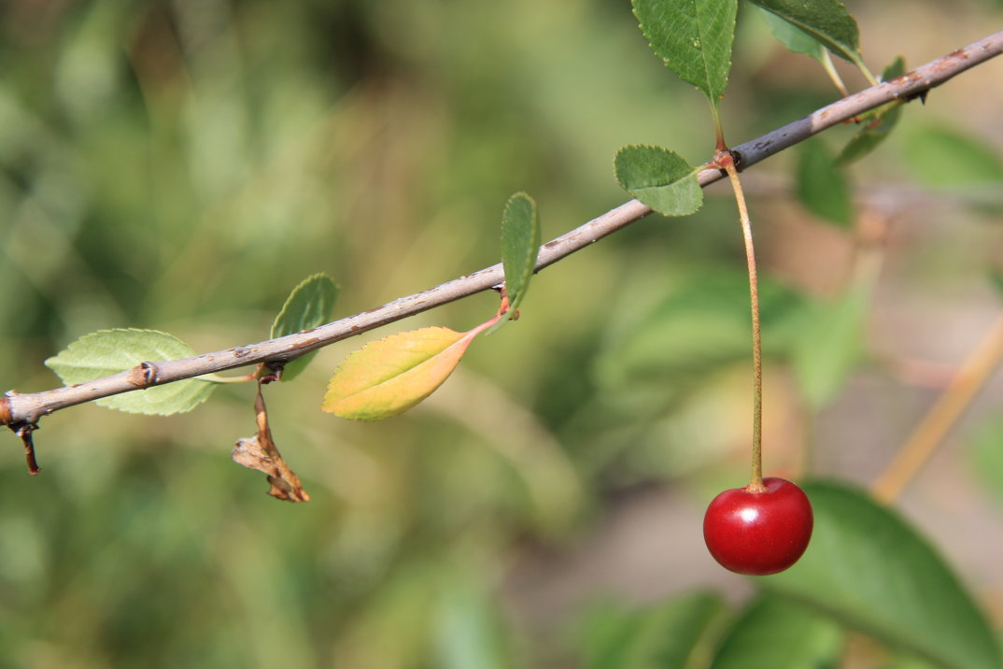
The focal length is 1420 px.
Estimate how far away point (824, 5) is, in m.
0.218
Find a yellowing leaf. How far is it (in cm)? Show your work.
Location: (394, 372)
Opposite edges: (323, 408), (488, 325)
Span in pixels = sqrt((488 - 323)^2 + (408 - 325)^2) = 185 px
Real span ≈ 2.7 cm
Depth = focal length * real span / span in pixels = 1420 * 2.7 / 185 = 20.7 cm
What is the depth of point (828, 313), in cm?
36.3
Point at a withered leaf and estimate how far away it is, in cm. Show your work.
Location: (269, 459)
Opposite edges: (257, 382), (292, 502)
Span in pixels = sqrt((292 - 257)^2 + (502 - 382)^2) = 125 px
Real span ≈ 1.9 cm
Depth = focal length * real span / span in pixels = 1420 * 1.9 / 125 = 21.6 cm
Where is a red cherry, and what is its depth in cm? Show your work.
Location: (758, 527)
Opposite edges: (705, 544), (812, 511)
Span in pixels = sqrt((812 - 705)^2 + (544 - 511)^2) = 112 px
Real span ≈ 1.7 cm
Depth = focal length * real span / span in pixels = 1420 * 1.7 / 112 = 21.6 cm
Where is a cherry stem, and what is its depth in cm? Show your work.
Location: (755, 330)
Opposite edges: (725, 151), (762, 488)
Span in pixels = sqrt((762 - 725)^2 + (488 - 151)^2) = 339 px
Real span ≈ 5.0 cm
Depth = focal length * real span / span in pixels = 1420 * 5.0 / 339 = 20.9 cm
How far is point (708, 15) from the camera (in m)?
0.208
